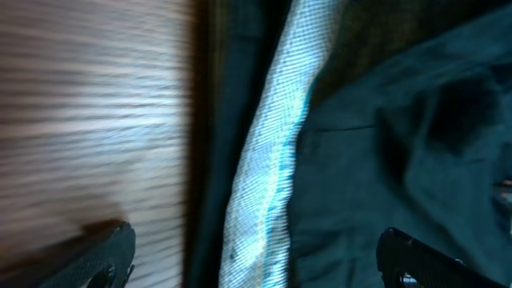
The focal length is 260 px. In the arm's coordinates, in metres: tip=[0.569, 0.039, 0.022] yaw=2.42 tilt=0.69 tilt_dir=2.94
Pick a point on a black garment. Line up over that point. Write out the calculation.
Black garment: at (253, 20)
Going straight down, the gripper lands at: (226, 217)
Error right in the picture ≈ 0.011 m
Error up in the picture ≈ 0.083 m
Picture right, in the arm's axes = (cos(yaw), sin(yaw)) = (cos(2.42), sin(2.42)) = (-0.751, 0.661)
Picture up, in the arm's axes = (-sin(yaw), cos(yaw)) = (-0.661, -0.751)
Move = error right × picture right + error up × picture up = 0.011 × (-0.751, 0.661) + 0.083 × (-0.661, -0.751) = (-0.063, -0.055) m
New position = tip + move = (0.569, 0.039) + (-0.063, -0.055) = (0.506, -0.016) m
Length of the move = √((-0.063)² + (-0.055)²) = 0.084 m
Lined up already (within 0.02 m)? 0.084 ≥ 0.02, so no
